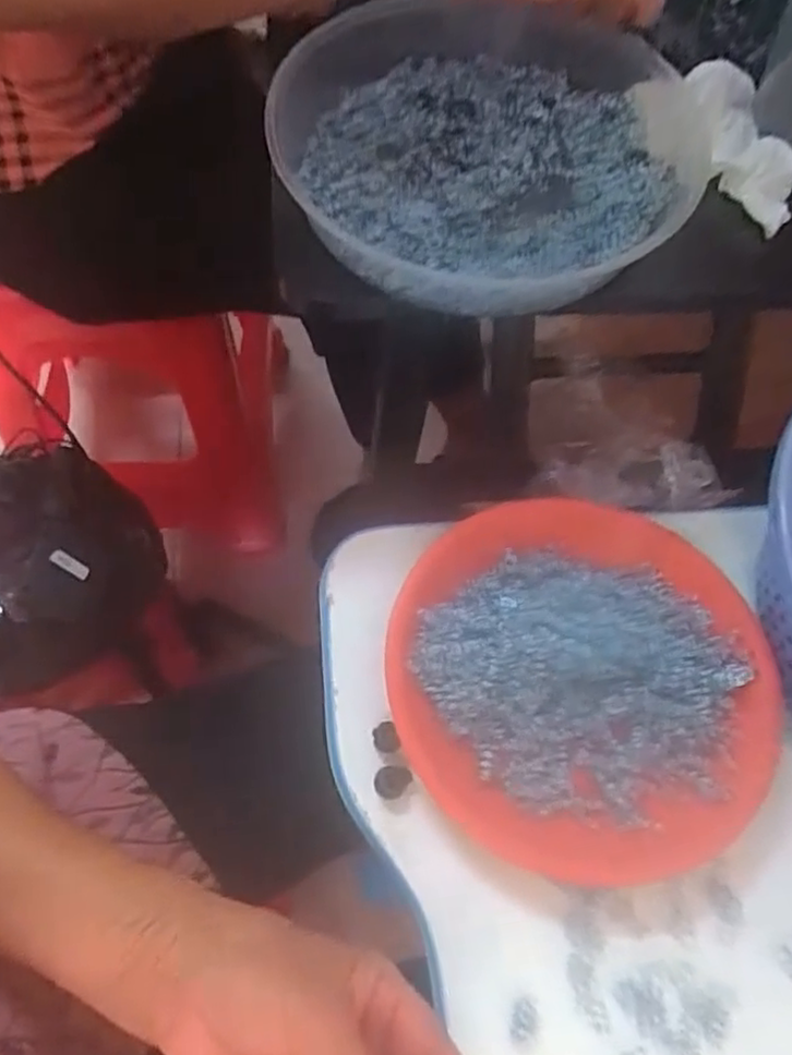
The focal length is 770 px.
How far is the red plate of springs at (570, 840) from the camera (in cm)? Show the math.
Opposite edges: (384, 689), (780, 689)
Real size ≈ 20.5 cm
Size in pixels = 780 - 384 = 396 px
Depth = focal length · real size / size in pixels = 770 · 20.5 / 396 = 39.9 cm
